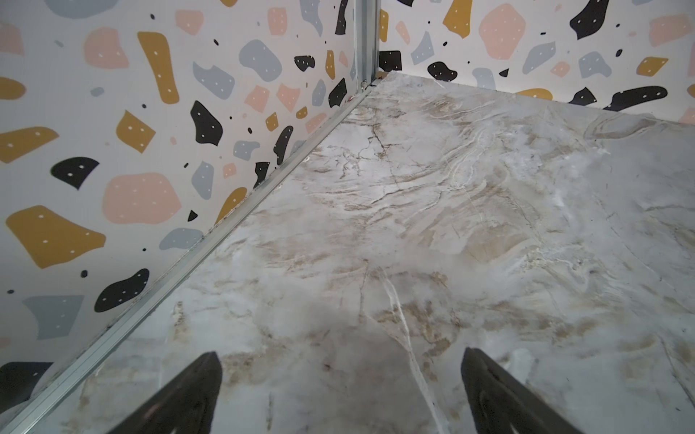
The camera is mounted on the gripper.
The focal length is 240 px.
In this picture, how far from the camera is the spot at (424, 192) (millimetres)? Number only.
252
So how far away from us is the spot at (408, 419) in this picture (millimetres)? Number only.
146
Work out how far the spot at (571, 178) is from the camera's viewpoint. Give it in millimetres. Number only.
249
From where this photo was taken, how far away is the spot at (605, 29) (millimetres)? Number only.
297
How far from the camera would you say the spot at (495, 390) is (millimetres)? Number only.
73
What's the depth of the spot at (324, 360) in this frame (millimetres)? Number only.
169
Tell me the distance between the camera and the spot at (407, 120). Give it in millimetres. Number only.
331
